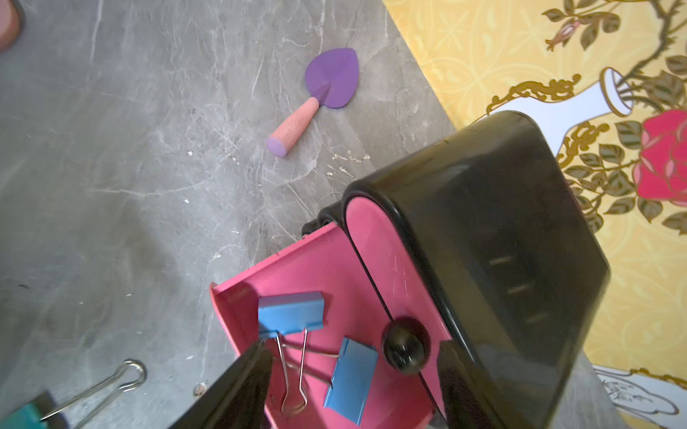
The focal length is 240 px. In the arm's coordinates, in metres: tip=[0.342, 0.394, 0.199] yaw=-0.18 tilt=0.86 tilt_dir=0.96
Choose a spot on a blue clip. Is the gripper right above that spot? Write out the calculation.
Blue clip: pixel (287, 313)
Where the gripper would land: (290, 323)
Error right in the image: about -0.003 m
Error up in the image: about 0.008 m
Image right, in the arm's axes = (cos(yaw), sin(yaw)) = (cos(-0.18), sin(-0.18)) = (0.984, -0.179)
Image up, in the arm's axes = (-sin(yaw), cos(yaw)) = (0.179, 0.984)
Move = error right * image right + error up * image up = -0.003 * (0.984, -0.179) + 0.008 * (0.179, 0.984) = (-0.002, 0.008) m
Goal = tip + move = (0.342, 0.394) + (-0.002, 0.008) = (0.340, 0.402) m
Distance to move = sqrt((-0.002)^2 + 0.008^2) = 0.008 m
Lined up (within 0.02 m)? 0.008 < 0.02, so yes
